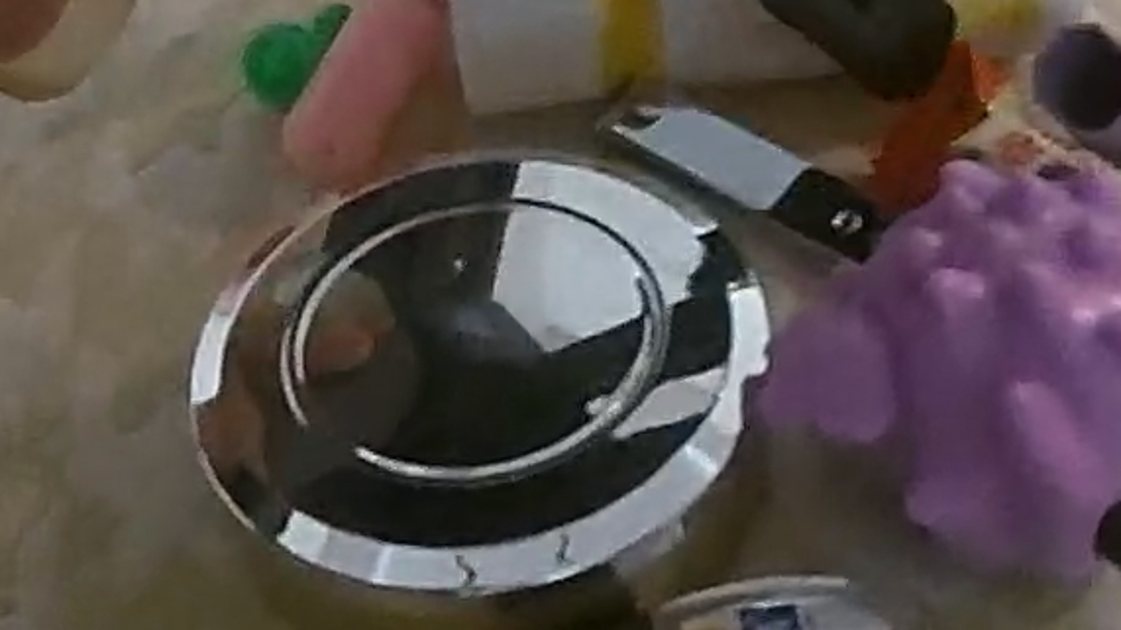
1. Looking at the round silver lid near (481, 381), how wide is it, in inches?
2.9 in.
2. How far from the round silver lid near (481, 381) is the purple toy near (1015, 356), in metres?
0.066 m.
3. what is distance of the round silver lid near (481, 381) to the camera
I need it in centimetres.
18.1 cm.
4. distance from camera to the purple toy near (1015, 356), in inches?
6.5 in.
